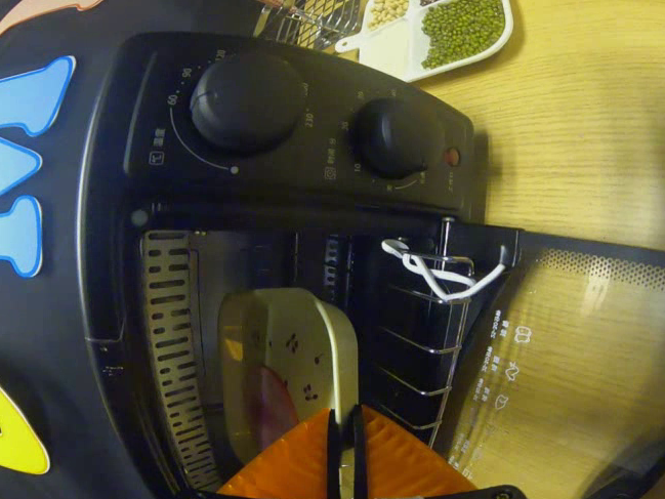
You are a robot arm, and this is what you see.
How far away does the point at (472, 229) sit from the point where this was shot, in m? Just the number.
0.133
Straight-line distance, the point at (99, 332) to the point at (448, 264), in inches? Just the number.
5.5
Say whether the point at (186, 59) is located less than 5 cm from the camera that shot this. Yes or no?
no
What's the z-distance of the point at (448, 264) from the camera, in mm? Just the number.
137
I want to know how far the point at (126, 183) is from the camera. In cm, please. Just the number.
8.3
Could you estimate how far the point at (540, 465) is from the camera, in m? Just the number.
0.115
